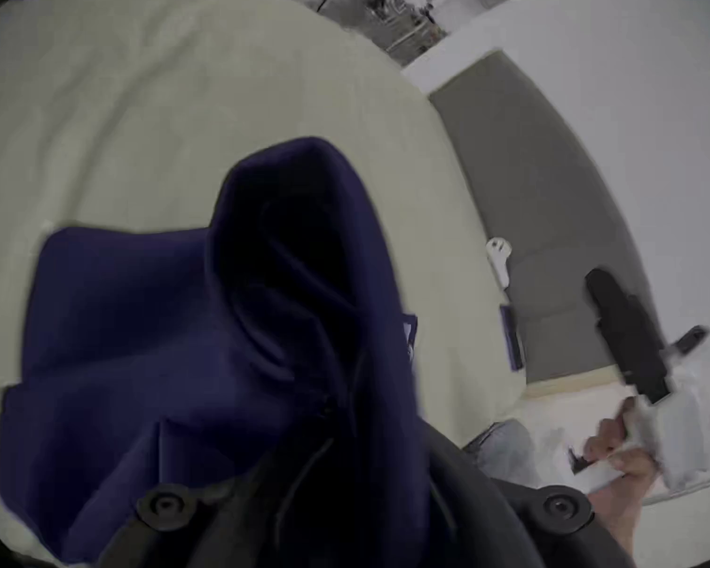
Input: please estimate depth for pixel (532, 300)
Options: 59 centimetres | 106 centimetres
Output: 59 centimetres
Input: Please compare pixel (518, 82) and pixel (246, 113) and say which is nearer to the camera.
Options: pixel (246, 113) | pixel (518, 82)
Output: pixel (246, 113)
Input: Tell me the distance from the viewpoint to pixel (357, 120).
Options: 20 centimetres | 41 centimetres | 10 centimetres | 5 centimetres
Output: 41 centimetres
